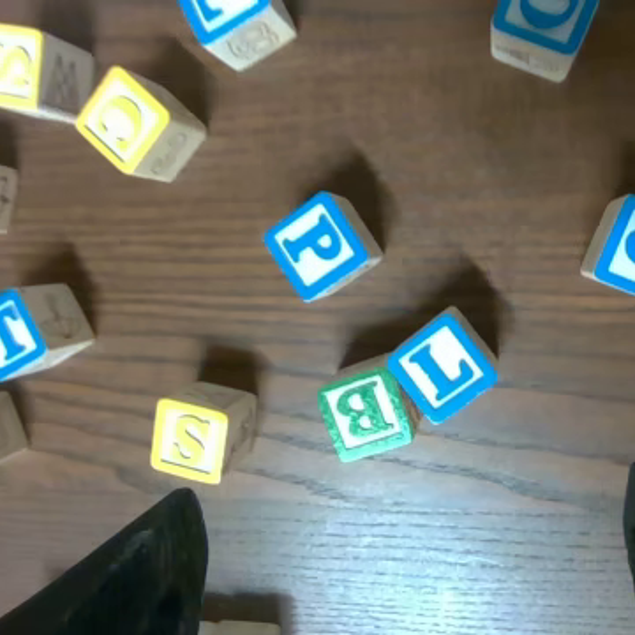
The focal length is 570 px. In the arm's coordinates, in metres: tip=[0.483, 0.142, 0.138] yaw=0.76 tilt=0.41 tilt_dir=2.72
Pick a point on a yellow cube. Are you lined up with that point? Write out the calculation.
Yellow cube: pixel (209, 415)
Spot straight below the gripper: (447, 395)
Offset right in the image ≈ -0.092 m
Offset up in the image ≈ -0.012 m
Image right, in the arm's axes = (cos(yaw), sin(yaw)) = (cos(0.76), sin(0.76)) = (0.725, 0.689)
Image up, in the arm's axes = (-sin(yaw), cos(yaw)) = (-0.689, 0.725)
Move = offset right · image right + offset up · image up = -0.092 · (0.725, 0.689) + (-0.012) · (-0.689, 0.725) = (-0.058, -0.072) m
New position = tip + move = (0.483, 0.142) + (-0.058, -0.072) = (0.425, 0.070) m
Distance to move = √((-0.058)² + (-0.072)²) = 0.092 m
Lined up (within 0.02 m)? 0.092 ≥ 0.02, so no
